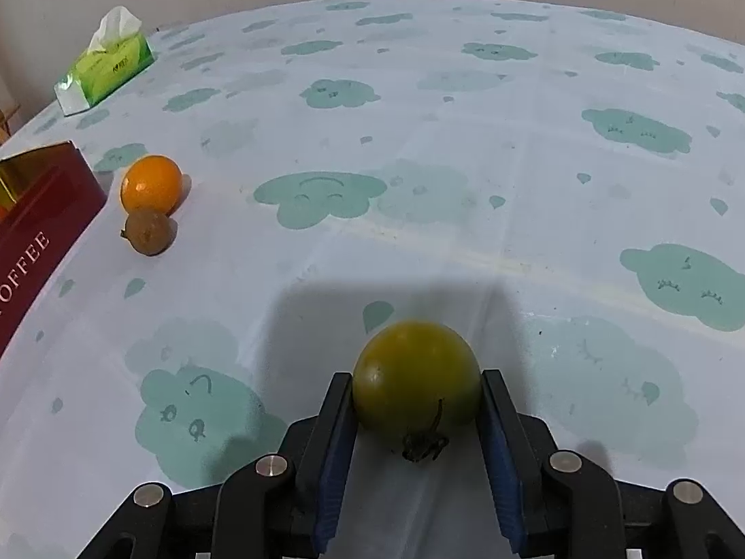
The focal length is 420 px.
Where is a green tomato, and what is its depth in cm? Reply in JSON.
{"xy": [416, 374], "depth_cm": 10.0}
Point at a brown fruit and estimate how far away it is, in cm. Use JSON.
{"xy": [151, 232], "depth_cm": 17.3}
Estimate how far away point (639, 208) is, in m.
0.176
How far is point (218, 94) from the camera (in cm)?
31.3
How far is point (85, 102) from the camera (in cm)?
38.1
